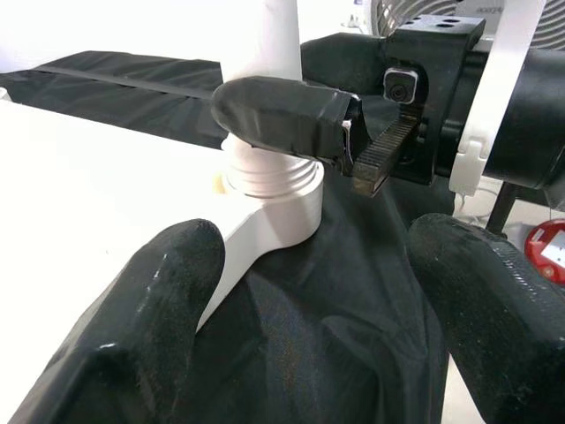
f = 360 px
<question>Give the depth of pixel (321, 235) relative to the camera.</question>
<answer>Roughly 203 millimeters from the viewpoint.</answer>
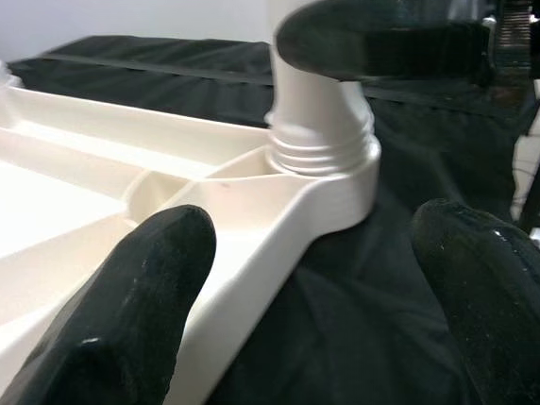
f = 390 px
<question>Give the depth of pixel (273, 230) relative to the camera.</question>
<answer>Roughly 145 millimeters from the viewpoint.</answer>
